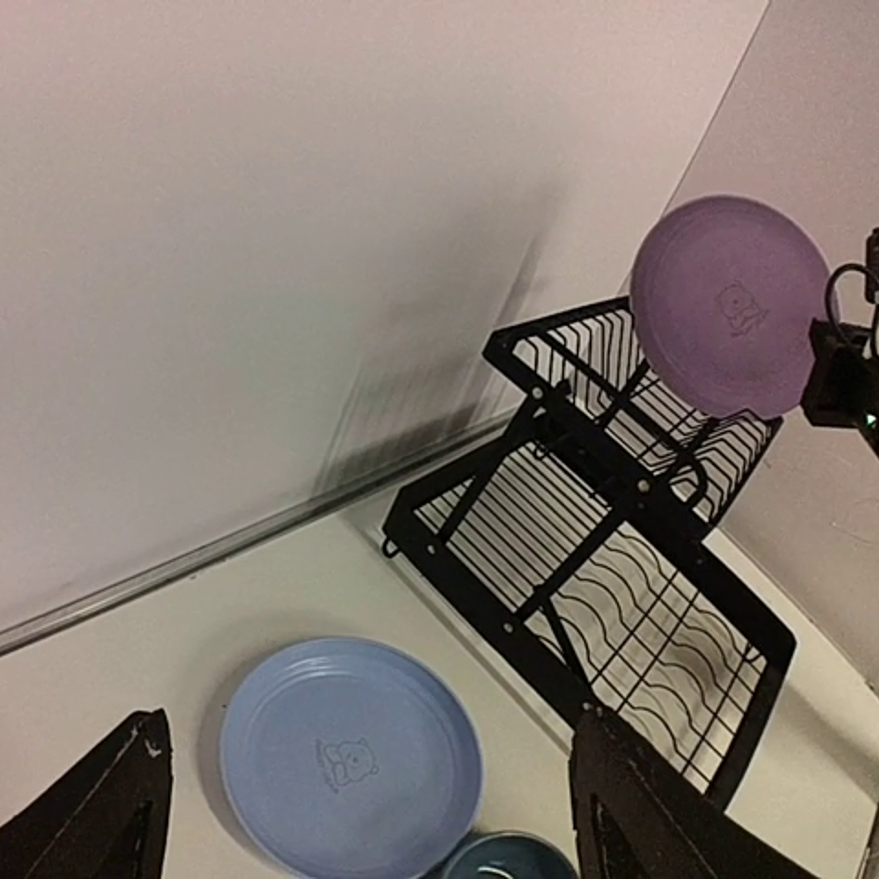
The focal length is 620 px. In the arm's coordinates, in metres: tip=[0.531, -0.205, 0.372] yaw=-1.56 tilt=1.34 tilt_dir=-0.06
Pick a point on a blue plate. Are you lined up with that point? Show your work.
Blue plate: at (350, 764)
Going straight down, the gripper lands: below the picture
Offset right in the picture ≈ 0.089 m
Offset up in the picture ≈ 0.130 m
Picture right, in the arm's axes = (cos(yaw), sin(yaw)) = (cos(-1.56), sin(-1.56)) = (0.011, -1.000)
Picture up, in the arm's axes = (-sin(yaw), cos(yaw)) = (1.000, 0.011)
Move = offset right × picture right + offset up × picture up = 0.089 × (0.011, -1.000) + 0.130 × (1.000, 0.011) = (0.131, -0.088) m
Target = tip + move = (0.531, -0.205) + (0.131, -0.088) = (0.662, -0.293) m
Distance to move = √(0.131² + (-0.088)²) = 0.158 m
Lined up (within 0.02 m)? 0.158 ≥ 0.02, so no
